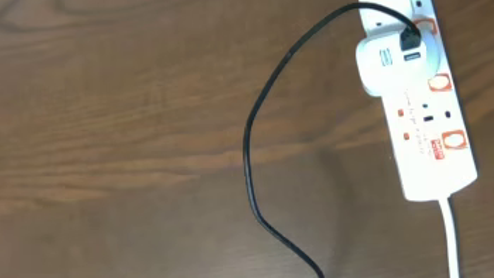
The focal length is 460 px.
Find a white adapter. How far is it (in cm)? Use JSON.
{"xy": [404, 67], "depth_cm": 39.1}
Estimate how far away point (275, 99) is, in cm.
47.6
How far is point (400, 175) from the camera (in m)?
0.415
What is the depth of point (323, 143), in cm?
45.9
